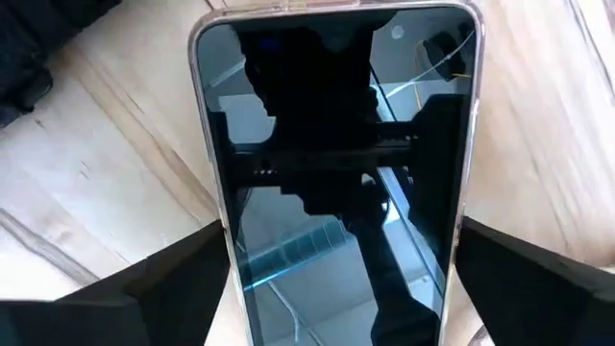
> So how far away from us is point <555, 132> in this picture in centimeters? Just the number.
8.4
> How far away does point <401, 86> sit from the point where this was shot in centimeters? Just the number.
7.9
> I need to know: is point <327, 307> over 5 cm from the camera? True or false?
true
> what's the real distance point <401, 86> to point <383, 71>
Give it in centimeters. Just the number.
0.6
